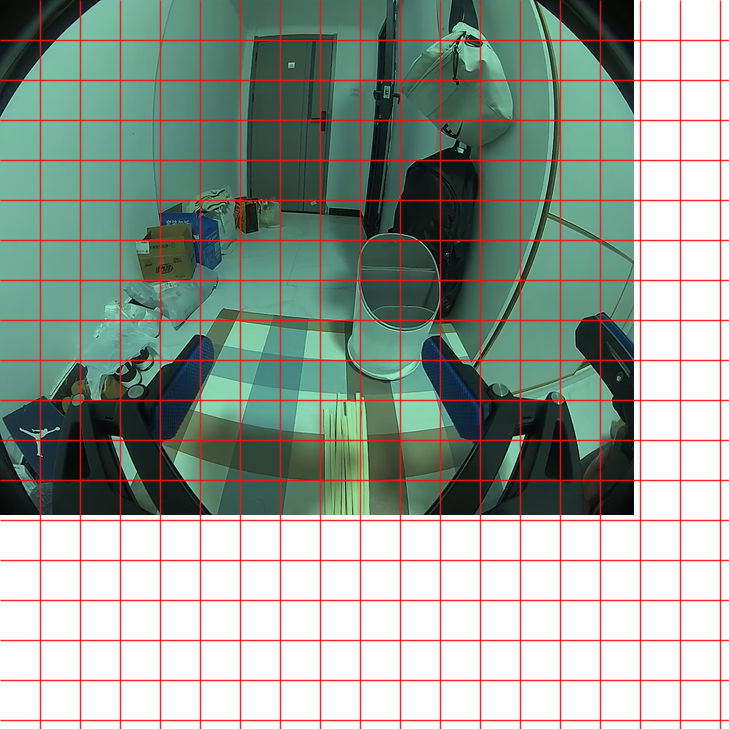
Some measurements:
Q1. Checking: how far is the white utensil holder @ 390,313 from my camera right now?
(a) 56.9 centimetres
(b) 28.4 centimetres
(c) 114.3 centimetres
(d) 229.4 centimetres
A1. b

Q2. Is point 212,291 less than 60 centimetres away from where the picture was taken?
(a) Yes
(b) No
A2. b

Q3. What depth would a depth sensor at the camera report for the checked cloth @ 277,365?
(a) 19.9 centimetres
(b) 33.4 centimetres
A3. b

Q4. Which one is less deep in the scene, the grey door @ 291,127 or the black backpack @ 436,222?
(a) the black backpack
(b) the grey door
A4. a

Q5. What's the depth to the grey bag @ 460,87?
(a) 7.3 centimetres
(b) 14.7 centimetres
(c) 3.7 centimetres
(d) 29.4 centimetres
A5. d

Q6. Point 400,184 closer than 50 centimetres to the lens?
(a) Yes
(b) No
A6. b

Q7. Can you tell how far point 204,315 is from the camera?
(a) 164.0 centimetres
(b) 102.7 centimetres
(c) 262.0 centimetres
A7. b

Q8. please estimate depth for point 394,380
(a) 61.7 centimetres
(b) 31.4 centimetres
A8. b

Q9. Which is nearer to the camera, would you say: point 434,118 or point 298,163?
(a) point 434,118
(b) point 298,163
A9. a

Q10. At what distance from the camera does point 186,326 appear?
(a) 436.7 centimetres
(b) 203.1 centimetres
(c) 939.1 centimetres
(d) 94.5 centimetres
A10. d

